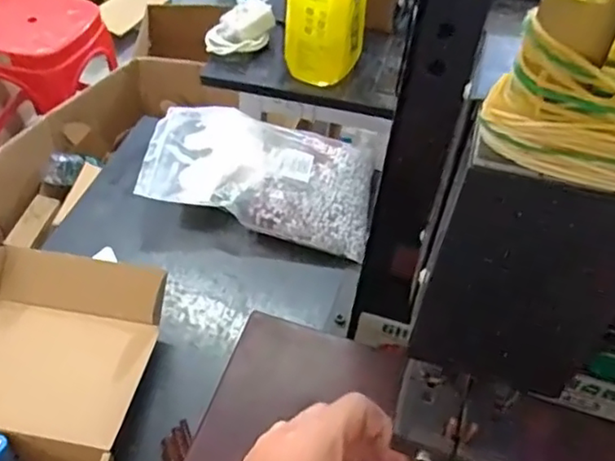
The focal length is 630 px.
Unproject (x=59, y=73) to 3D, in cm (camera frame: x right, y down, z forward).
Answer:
(-57.7, -36.3, 140.7)

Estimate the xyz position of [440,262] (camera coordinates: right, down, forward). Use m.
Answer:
(0.075, 0.019, 0.378)

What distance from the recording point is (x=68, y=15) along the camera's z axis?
1.508m

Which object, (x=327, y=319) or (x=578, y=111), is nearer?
(x=578, y=111)

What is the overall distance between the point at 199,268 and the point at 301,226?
0.377ft

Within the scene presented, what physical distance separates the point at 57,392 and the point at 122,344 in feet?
0.232

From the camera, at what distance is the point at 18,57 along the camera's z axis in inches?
54.69

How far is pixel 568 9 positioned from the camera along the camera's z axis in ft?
0.609

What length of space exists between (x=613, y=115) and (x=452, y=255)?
18.7 cm

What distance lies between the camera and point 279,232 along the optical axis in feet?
2.175

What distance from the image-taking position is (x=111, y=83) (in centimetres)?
133.3

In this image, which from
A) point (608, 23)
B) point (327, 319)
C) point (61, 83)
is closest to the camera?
point (608, 23)

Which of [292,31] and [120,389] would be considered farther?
[292,31]

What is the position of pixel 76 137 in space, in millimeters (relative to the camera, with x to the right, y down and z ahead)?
(-494, -199, 1296)

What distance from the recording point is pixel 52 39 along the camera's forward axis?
1.398 m

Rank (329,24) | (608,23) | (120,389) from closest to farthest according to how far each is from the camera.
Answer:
(608,23) → (120,389) → (329,24)

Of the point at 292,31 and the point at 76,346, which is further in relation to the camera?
the point at 292,31

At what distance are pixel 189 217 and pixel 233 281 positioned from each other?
4.21 inches

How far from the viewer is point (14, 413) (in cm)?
46.2

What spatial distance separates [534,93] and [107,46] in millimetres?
1575

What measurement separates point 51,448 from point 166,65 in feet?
3.608

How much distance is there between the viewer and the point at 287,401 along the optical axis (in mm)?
407

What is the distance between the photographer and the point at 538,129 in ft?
0.666
